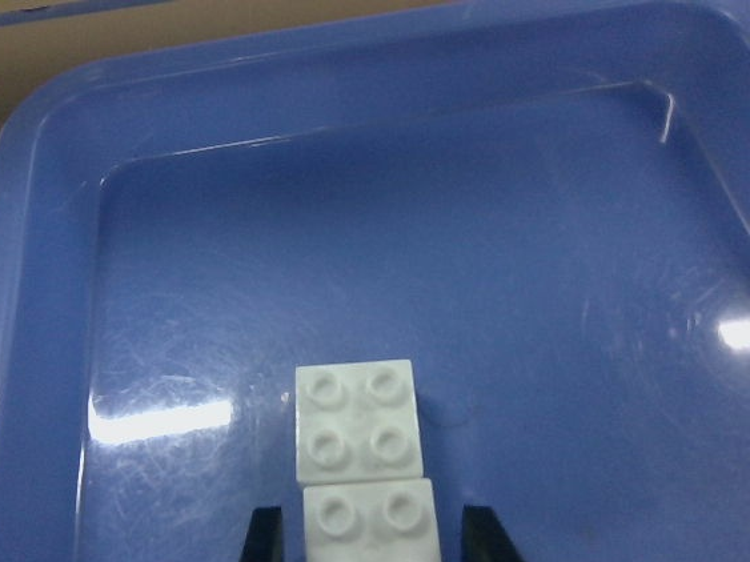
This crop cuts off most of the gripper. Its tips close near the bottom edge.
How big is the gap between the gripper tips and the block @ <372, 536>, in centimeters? 1.2 centimeters.
